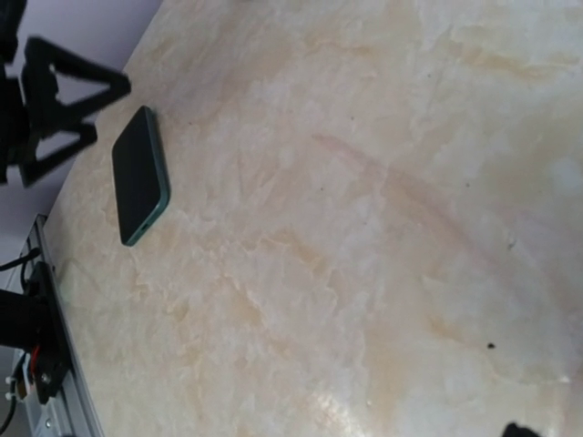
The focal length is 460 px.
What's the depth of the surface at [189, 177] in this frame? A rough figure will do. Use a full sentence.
Seen from the camera, the surface at [189, 177] lies at a depth of 0.38 m.

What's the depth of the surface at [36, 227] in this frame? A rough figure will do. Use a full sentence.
Seen from the camera, the surface at [36, 227] lies at a depth of 0.66 m.

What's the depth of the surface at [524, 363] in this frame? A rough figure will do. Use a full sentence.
Seen from the camera, the surface at [524, 363] lies at a depth of 0.17 m.

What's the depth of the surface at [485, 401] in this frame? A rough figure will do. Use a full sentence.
Seen from the camera, the surface at [485, 401] lies at a depth of 0.17 m.

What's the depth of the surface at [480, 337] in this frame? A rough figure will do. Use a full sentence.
Seen from the camera, the surface at [480, 337] lies at a depth of 0.18 m.

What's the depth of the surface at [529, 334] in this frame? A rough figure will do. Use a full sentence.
Seen from the camera, the surface at [529, 334] lies at a depth of 0.17 m.

